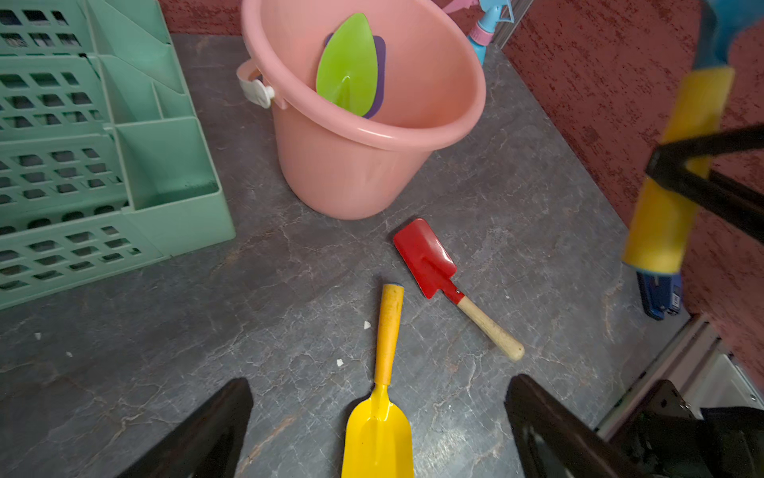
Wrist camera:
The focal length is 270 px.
The pink bucket at pixel (351, 160) stays put; if you carried the light-blue spray bottle at pixel (481, 34) there, would you move it right or left across the image? -> left
Which lateral direction should the end effector move to get clear of the red flat-bladed spade at pixel (420, 247)? -> left
Which way does the pink bucket at pixel (351, 160) need to move relative to the camera to reach the light-blue spray bottle at pixel (481, 34), farther or closer? -> farther
Answer farther or closer: relative to the camera, which way must the red flat-bladed spade at pixel (420, 247) move to reach the pink bucket at pixel (351, 160)? -> closer
Up or down in the image: which way must the pink bucket at pixel (351, 160) move to reach the light-blue spray bottle at pixel (481, 34)? -> up
Starting at the glossy yellow scoop at pixel (378, 435) in the picture, would you move down or up to reach the light-blue spray bottle at pixel (481, 34)? -> up
